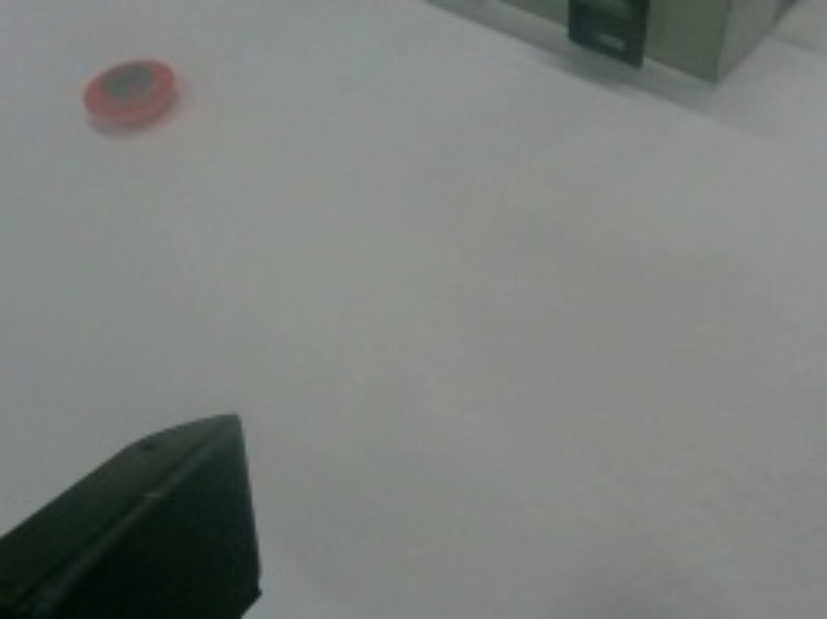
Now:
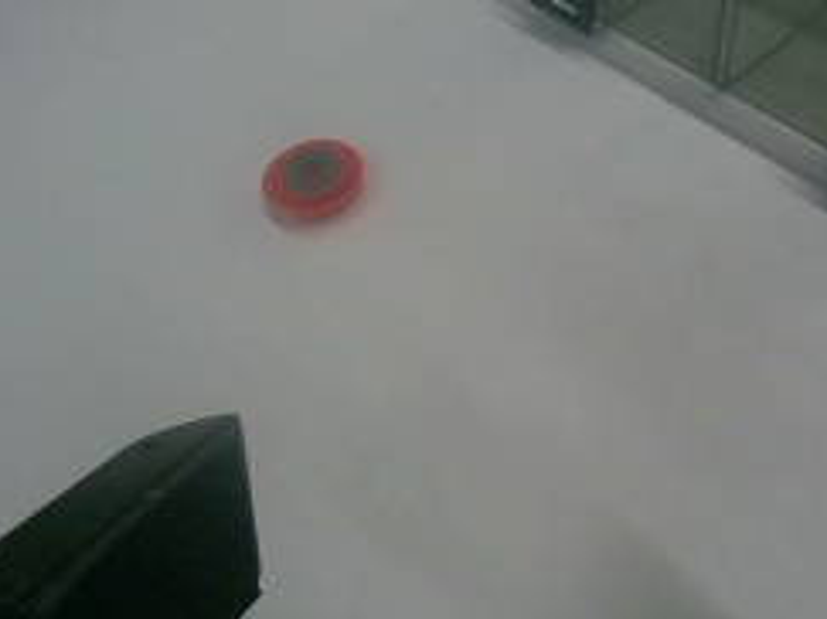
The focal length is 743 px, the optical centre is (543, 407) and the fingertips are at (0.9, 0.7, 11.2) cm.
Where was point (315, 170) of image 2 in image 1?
[132, 85]
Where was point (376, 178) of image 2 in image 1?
[188, 85]
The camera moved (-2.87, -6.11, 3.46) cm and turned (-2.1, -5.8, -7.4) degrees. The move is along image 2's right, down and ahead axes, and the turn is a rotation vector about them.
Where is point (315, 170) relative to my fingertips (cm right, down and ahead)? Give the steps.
Match in image 1: (132, 85)
Lens distortion: small
With the camera's turn undone = (132, 85) rotated by (2.1, 5.8, 7.4) degrees = (263, 24)
Parallax in y = 24 - 170 = -146 px
Pixels from centre = 24 - 407 = -383 px
Depth = (focal length · move down - pixels from centre · move ahead) / parallax = (743 · (-6.11) - (-383) · 3.46) / (-146) = (-4539.73 - (-1325.18)) / (-146) = -3214.55 / (-146) = 22.0 cm
Right of the camera = (x - centre x) · depth / focal length = (315 - 543) · 22.0 / 743 = -6.8 cm
Down from the camera = (y - centre y) · depth / focal length = (170 - 407) · 22.0 / 743 = -7.0 cm
From the fingertips = (right, down, depth) - fingertips = (-6.8, -7.0, 22.0) - (0.9, 0.7, 11.2) = (-7.7, -7.7, 10.8) cm
Is that point where the fingertips would close? no
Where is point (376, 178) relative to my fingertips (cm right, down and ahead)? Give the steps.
Match in image 1: (188, 85)
Lens distortion: small
With the camera's turn undone = (188, 85) rotated by (2.1, 5.8, 7.4) degrees = (315, 28)
Parallax in y = 28 - 178 = -150 px
Pixels from centre = 28 - 407 = -379 px
Depth = (focal length · move down - pixels from centre · move ahead) / parallax = (743 · (-6.11) - (-379) · 3.46) / (-150) = (-4539.73 - (-1311.34)) / (-150) = -3228.39 / (-150) = 21.5 cm
Right of the camera = (x - centre x) · depth / focal length = (376 - 543) · 21.5 / 743 = -4.8 cm
Down from the camera = (y - centre y) · depth / focal length = (178 - 407) · 21.5 / 743 = -6.6 cm
From the fingertips = (right, down, depth) - fingertips = (-4.8, -6.6, 21.5) - (0.9, 0.7, 11.2) = (-5.7, -7.3, 10.3) cm
Is that point where the fingertips would close? no
